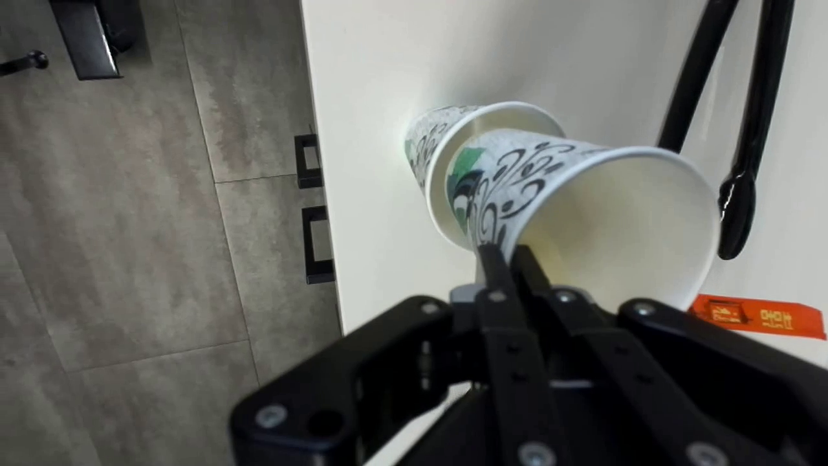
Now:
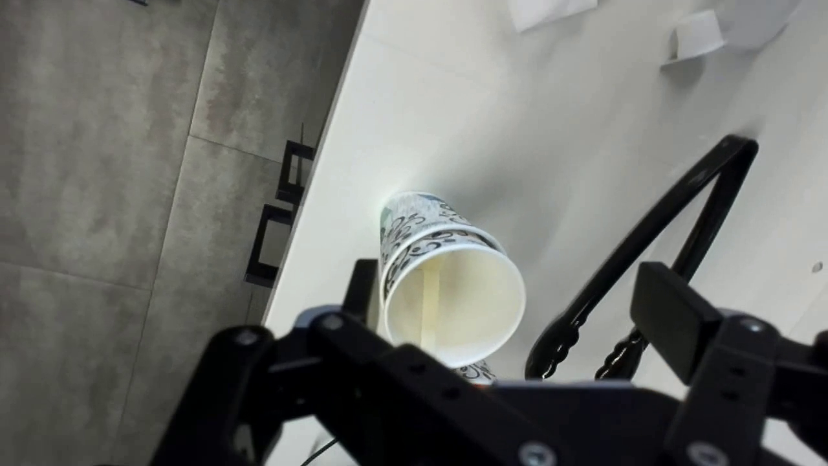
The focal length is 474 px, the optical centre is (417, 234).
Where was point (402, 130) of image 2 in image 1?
[386, 48]
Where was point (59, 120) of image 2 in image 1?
[102, 220]
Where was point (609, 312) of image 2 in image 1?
[703, 156]
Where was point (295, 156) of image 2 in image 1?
[308, 148]
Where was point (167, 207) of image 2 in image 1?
[227, 258]
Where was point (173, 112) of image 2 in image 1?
[192, 168]
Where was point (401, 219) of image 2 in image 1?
[423, 139]
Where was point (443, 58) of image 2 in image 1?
out of view
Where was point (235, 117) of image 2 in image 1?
[248, 147]
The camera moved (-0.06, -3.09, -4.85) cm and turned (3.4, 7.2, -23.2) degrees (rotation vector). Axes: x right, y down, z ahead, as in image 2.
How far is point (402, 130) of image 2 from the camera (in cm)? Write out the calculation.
Match in image 1: (386, 48)
Lens distortion: small
Corrected for the turn = (386, 48) rotated by (-3.4, -7.2, 23.2) degrees = (398, 69)
Shift in y = 69 − 130 = -61 px
Pixels from centre = 69 − 234 = -165 px
Depth = (focal length × move down − pixels from centre × move ahead) ÷ shift = (474 × (-3.09) − (-165) × (-4.85)) ÷ (-61) = (-1464.66 − 800.25) ÷ (-61) = -2264.91 ÷ (-61) = 37.1 cm
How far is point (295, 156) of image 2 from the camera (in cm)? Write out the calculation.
Match in image 1: (308, 148)
Lens distortion: small
Corrected for the turn = (308, 148) rotated by (-3.4, -7.2, 23.2) degrees = (285, 125)
Shift in y = 125 − 156 = -31 px
Pixels from centre = 125 − 234 = -109 px
Depth = (focal length × move down − pixels from centre × move ahead) ÷ shift = (474 × (-3.09) − (-109) × (-4.85)) ÷ (-31) = (-1464.66 − 528.65) ÷ (-31) = -1993.31 ÷ (-31) = 64.3 cm
